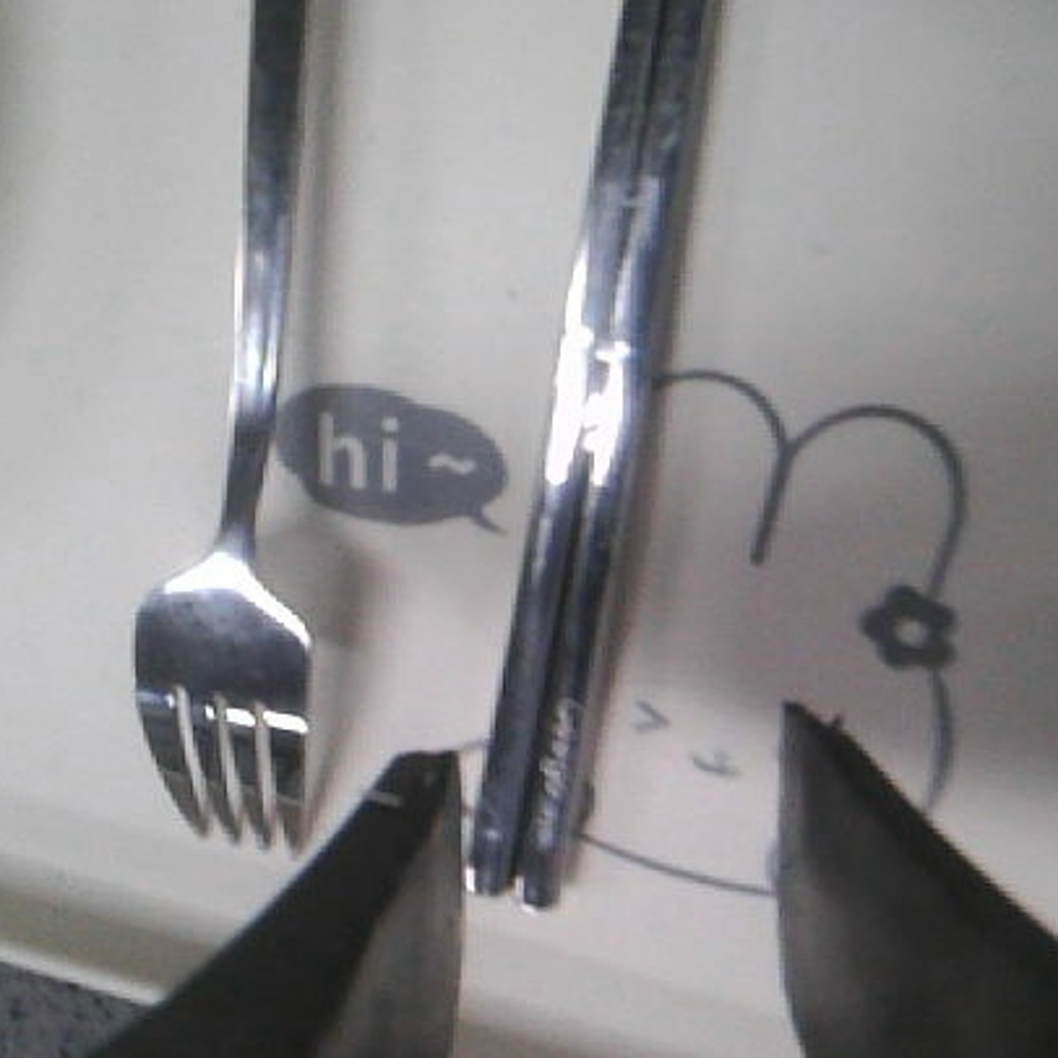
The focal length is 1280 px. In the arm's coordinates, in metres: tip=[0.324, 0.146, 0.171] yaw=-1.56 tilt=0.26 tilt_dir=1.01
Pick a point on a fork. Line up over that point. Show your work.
Fork: pixel (220, 644)
Where the gripper would land: (720, 642)
Gap right in the picture ≈ -0.063 m
Gap up in the picture ≈ 0.003 m
Picture right, in the arm's axes = (cos(yaw), sin(yaw)) = (cos(-1.56), sin(-1.56)) = (0.011, -1.000)
Picture up, in the arm's axes = (-sin(yaw), cos(yaw)) = (1.000, 0.011)
Move = gap right · picture right + gap up · picture up = -0.063 · (0.011, -1.000) + 0.003 · (1.000, 0.011) = (0.002, 0.063) m
New position = tip + move = (0.324, 0.146) + (0.002, 0.063) = (0.326, 0.209) m
Distance to move = √(0.002² + 0.063²) = 0.063 m
Lined up before moving (within 0.02 m)? 0.063 ≥ 0.02, so no
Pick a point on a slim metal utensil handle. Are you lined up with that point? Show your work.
Slim metal utensil handle: pixel (618, 287)
Where the gripper would land: (720, 642)
Gap right in the picture ≈ -0.012 m
Gap up in the picture ≈ 0.047 m
Picture right, in the arm's axes = (cos(yaw), sin(yaw)) = (cos(-1.56), sin(-1.56)) = (0.011, -1.000)
Picture up, in the arm's axes = (-sin(yaw), cos(yaw)) = (1.000, 0.011)
Move = gap right · picture right + gap up · picture up = -0.012 · (0.011, -1.000) + 0.047 · (1.000, 0.011) = (0.047, 0.013) m
New position = tip + move = (0.324, 0.146) + (0.047, 0.013) = (0.371, 0.159) m
Distance to move = √(0.047² + 0.013²) = 0.049 m
Lined up (within 0.02 m)? 0.049 ≥ 0.02, so no
